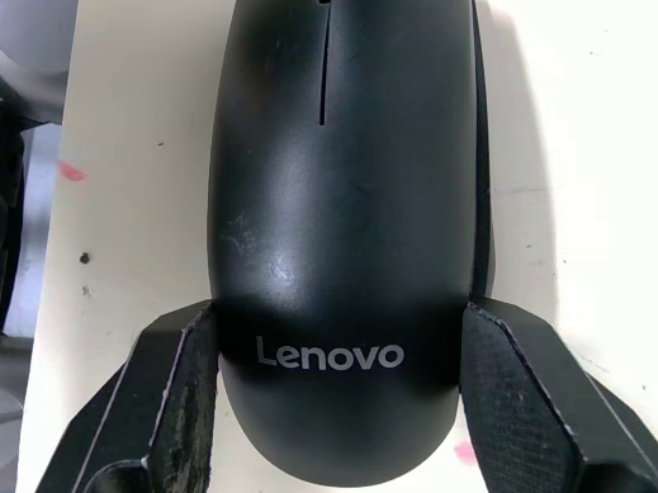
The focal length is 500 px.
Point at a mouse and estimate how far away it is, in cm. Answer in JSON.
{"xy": [341, 193], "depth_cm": 8.6}
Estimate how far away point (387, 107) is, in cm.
8.8
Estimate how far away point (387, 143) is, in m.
0.087
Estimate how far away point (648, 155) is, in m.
0.115
